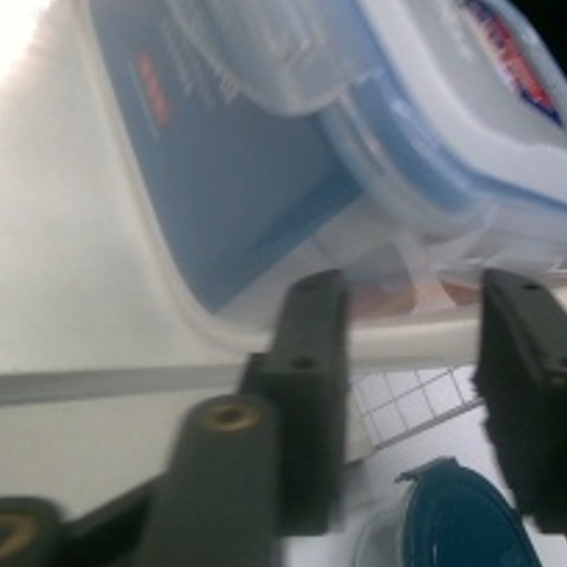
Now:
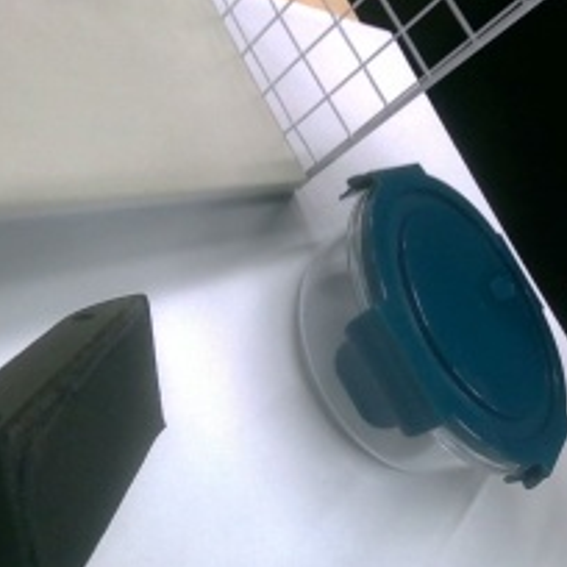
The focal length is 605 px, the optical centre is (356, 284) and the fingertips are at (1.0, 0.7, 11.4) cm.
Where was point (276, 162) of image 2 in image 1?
[354, 441]
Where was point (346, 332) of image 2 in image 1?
out of view
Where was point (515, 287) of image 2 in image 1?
[522, 558]
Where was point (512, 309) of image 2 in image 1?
out of view
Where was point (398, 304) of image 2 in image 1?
out of view
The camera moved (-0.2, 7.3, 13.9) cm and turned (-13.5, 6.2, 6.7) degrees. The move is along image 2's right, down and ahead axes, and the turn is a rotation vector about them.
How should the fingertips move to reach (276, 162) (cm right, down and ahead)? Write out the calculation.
Same point in image 1: (354, 441)
Lens distortion: small
Corrected for the turn = (354, 441) rotated by (13.5, -6.2, -6.7) degrees = (299, 299)
Shift in y = 299 - 162 = 137 px
Pixels from centre = 299 - 284 = 15 px
Depth = (focal length * move down - pixels from centre * move ahead) / shift = (605 * 7.3 - 15 * 13.9) / 137 = (4416.5 - 208.5) / 137 = 4208 / 137 = 30.7 cm
Right of the camera = (x - centre x) * depth / focal length = (276 - 356) * 30.7 / 605 = -4.1 cm
Down from the camera = (y - centre y) * depth / focal length = (162 - 284) * 30.7 / 605 = -6.2 cm
From the fingertips = (right, down, depth) - fingertips = (-4.1, -6.2, 30.7) - (1.0, 0.7, 11.4) = (-5.1, -6.9, 19.3) cm
Would closing now pinch that exact spot? no
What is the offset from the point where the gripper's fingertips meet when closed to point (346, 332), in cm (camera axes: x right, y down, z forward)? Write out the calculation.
Same point in image 1: out of view, so can't triangulate
Estimated depth ≈ 22.6 cm
Right of the camera = (x - centre x) * depth / focal length = (346 - 356) * 22.6 / 605 = -0.4 cm
Down from the camera = (y - centre y) * depth / focal length = (332 - 284) * 22.6 / 605 = 1.8 cm
From the fingertips = (right, down, depth) - fingertips = (-0.4, 1.8, 22.6) - (1.0, 0.7, 11.4) = (-1.4, 1.1, 11.2) cm
Would closing now pinch that exact spot? no
